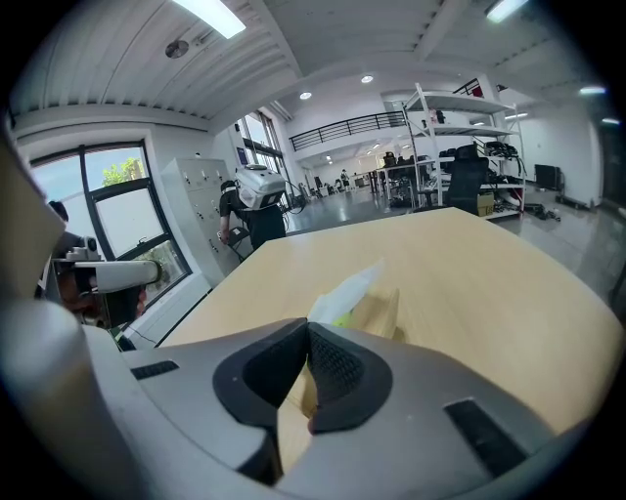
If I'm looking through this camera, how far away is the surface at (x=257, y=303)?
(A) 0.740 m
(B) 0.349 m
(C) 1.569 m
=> B
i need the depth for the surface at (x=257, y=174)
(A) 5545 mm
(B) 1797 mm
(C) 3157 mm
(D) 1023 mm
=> D
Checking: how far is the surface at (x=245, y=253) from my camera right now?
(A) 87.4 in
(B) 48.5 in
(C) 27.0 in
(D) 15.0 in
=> A
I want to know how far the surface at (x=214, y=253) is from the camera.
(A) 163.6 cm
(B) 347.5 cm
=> A
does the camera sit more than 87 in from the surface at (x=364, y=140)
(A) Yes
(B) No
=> A
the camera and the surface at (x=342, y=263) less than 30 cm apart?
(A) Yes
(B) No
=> B
